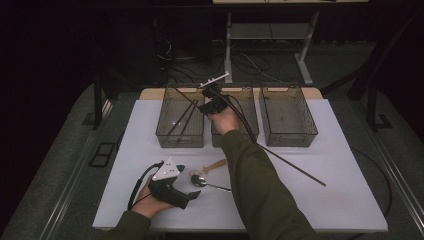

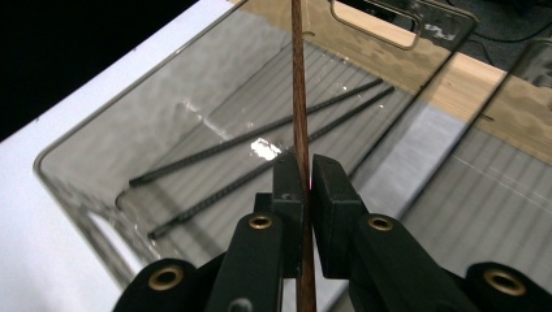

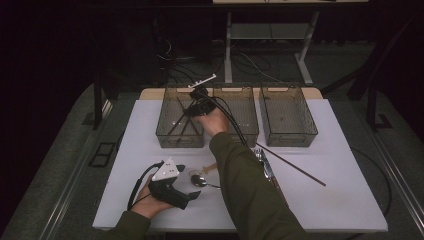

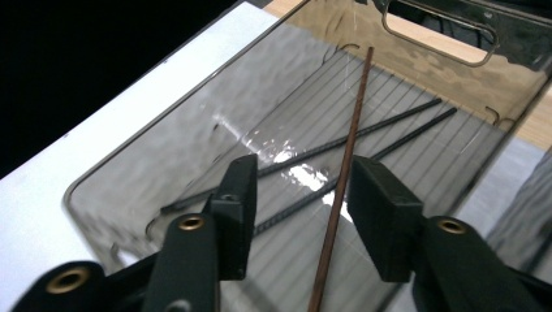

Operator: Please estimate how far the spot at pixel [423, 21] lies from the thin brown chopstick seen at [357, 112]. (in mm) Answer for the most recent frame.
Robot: Between the spot at pixel [423, 21] and the thin brown chopstick seen at [357, 112], the distance is 83 mm.
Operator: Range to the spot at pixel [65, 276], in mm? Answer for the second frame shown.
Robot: The spot at pixel [65, 276] is at a depth of 214 mm.
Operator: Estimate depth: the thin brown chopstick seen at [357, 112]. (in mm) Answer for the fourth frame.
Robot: The distance between the lens and the thin brown chopstick seen at [357, 112] is 236 mm.
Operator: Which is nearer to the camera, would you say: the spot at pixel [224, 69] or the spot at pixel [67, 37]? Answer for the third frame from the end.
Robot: Of the spot at pixel [224, 69] and the spot at pixel [67, 37], the camera is closer to the spot at pixel [224, 69].
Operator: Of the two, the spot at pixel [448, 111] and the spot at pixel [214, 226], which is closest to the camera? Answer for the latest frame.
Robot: The nearer to the camera, of the spot at pixel [448, 111] and the spot at pixel [214, 226], is the spot at pixel [214, 226].
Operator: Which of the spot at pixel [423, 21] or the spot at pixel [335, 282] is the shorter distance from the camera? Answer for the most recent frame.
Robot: Checking the spot at pixel [423, 21] against the spot at pixel [335, 282], the one with less depth is the spot at pixel [335, 282].
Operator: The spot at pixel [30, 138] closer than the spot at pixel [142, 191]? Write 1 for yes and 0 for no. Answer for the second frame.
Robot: 0
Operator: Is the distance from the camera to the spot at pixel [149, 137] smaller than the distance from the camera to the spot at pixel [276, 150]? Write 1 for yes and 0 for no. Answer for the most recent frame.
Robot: 1
